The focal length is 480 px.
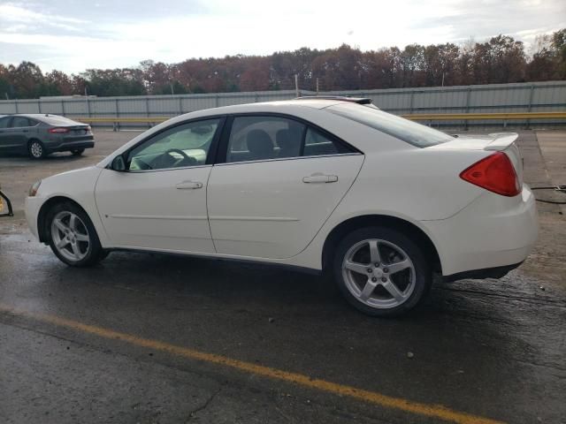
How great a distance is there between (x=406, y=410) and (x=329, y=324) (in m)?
1.10

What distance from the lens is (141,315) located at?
389 cm

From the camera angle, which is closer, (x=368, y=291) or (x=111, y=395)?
(x=111, y=395)

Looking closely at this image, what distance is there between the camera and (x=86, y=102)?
36062 millimetres

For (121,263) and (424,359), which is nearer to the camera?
(424,359)

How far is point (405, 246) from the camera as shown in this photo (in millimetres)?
3420

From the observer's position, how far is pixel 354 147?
3553 mm

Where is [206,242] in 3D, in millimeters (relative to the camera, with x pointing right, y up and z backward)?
(-674, -269, -4207)

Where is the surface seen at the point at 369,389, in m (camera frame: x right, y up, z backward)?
(0.50, -1.03, -2.78)

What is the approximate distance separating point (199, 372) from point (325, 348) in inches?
33.7

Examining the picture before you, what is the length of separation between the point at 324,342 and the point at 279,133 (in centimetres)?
168

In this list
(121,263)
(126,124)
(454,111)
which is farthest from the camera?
(126,124)

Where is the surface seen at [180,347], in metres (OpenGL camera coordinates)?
(-0.72, -0.95, -3.34)

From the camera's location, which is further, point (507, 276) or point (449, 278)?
point (507, 276)

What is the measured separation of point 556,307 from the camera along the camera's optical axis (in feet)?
12.3

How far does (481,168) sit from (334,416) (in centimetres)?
185

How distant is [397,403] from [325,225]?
4.59ft

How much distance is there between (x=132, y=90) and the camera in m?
74.4

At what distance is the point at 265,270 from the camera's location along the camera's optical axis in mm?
4828

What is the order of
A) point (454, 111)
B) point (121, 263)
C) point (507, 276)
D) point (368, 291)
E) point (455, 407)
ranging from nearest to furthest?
point (455, 407) < point (368, 291) < point (507, 276) < point (121, 263) < point (454, 111)

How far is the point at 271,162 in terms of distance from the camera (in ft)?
12.5

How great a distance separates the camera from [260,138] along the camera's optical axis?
3.98 metres

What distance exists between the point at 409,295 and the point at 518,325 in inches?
32.3
